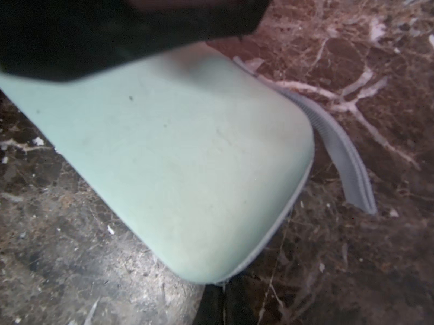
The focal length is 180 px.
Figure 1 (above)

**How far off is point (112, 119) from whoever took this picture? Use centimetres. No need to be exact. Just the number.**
8

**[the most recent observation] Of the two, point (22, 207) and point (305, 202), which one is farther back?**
point (22, 207)

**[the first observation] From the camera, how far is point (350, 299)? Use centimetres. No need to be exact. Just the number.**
9

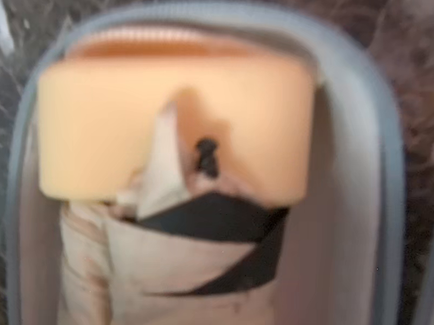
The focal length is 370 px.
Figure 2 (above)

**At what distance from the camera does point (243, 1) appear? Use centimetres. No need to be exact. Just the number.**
9

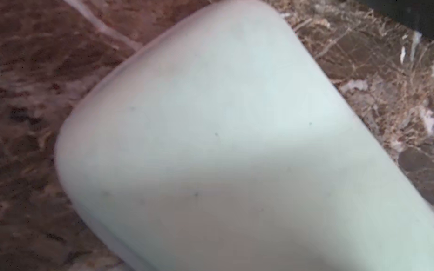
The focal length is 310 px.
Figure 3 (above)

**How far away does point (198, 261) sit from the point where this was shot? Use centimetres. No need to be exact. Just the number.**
8

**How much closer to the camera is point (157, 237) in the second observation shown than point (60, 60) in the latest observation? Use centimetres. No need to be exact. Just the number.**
7

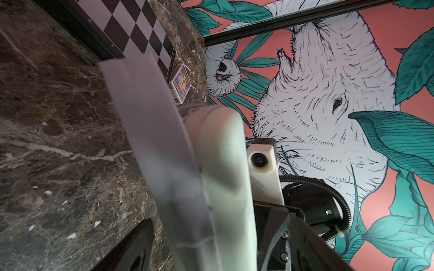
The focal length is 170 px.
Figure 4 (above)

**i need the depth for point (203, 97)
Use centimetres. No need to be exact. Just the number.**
61

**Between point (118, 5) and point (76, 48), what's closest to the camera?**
point (76, 48)

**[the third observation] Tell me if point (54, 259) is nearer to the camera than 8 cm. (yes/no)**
No

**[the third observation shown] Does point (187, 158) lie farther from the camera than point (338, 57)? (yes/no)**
No

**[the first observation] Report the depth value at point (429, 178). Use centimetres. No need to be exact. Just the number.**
9

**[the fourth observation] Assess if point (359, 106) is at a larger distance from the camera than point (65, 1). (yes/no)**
Yes

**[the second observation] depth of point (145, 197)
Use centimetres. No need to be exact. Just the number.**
6

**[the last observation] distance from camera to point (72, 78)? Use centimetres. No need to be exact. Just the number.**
19

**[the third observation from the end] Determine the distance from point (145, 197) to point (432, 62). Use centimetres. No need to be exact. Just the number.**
7

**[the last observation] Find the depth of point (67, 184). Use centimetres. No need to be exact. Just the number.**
18

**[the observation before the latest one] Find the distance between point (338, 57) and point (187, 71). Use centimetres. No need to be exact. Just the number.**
8

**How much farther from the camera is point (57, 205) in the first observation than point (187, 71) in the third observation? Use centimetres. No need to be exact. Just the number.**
3

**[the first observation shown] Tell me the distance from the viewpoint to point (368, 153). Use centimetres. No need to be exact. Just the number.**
10

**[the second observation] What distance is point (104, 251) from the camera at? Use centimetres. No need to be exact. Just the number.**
6

